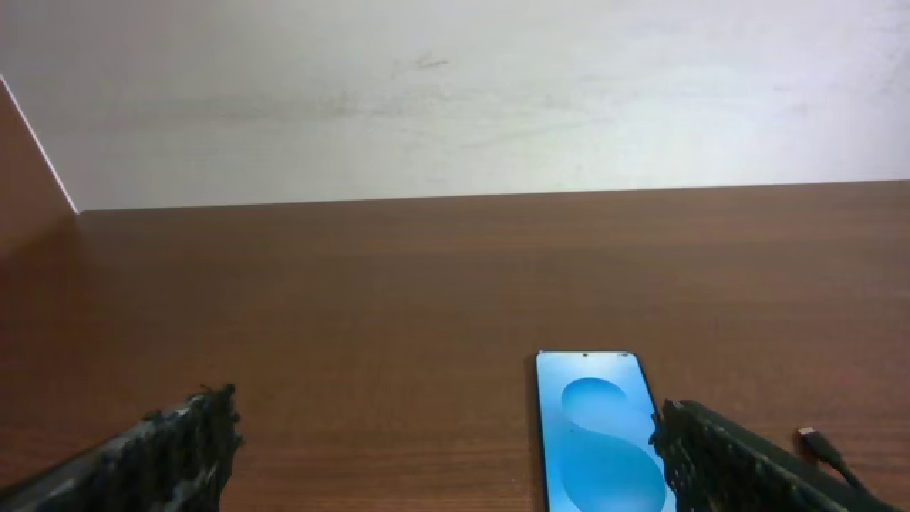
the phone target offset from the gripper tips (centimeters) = right 8.5, down 15.2 and forward 11.7
